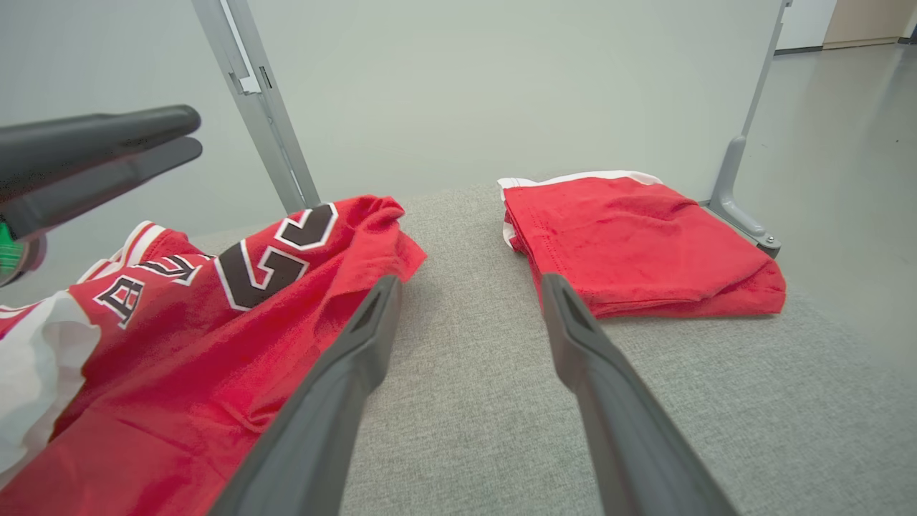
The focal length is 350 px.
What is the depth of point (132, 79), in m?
0.515
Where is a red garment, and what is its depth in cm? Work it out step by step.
Position in the image: (650, 259)
Endpoints: (514, 247), (754, 247)
Apparent size = 754 - 514 = 240 px
Real size ≈ 17.7 cm
Depth = focal length × real size / apparent size = 350 × 17.7 / 240 = 25.8 cm
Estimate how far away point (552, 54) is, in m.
0.626
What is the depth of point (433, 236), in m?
0.339
